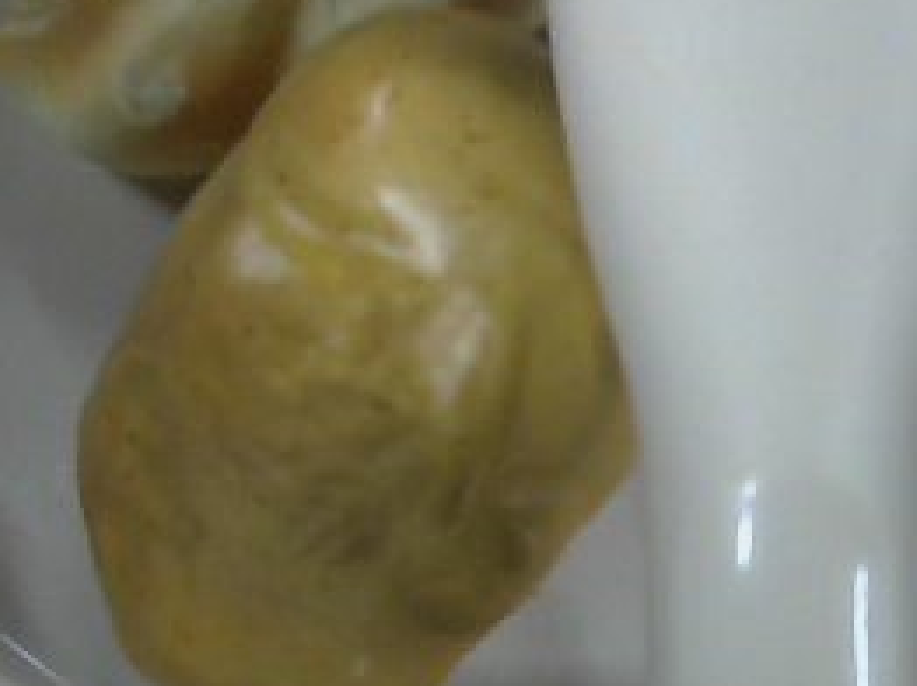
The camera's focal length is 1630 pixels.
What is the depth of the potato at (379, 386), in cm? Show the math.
True size ≈ 4.9 cm
Endpoints: (177, 229), (569, 534)
Apparent size = √((569 - 177)² + (534 - 229)²) = 497 px
Distance = focal length · true size / apparent size = 1630 · 4.9 / 497 = 16.1 cm
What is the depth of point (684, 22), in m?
0.127
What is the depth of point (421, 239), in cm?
14.9
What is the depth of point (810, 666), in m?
0.129
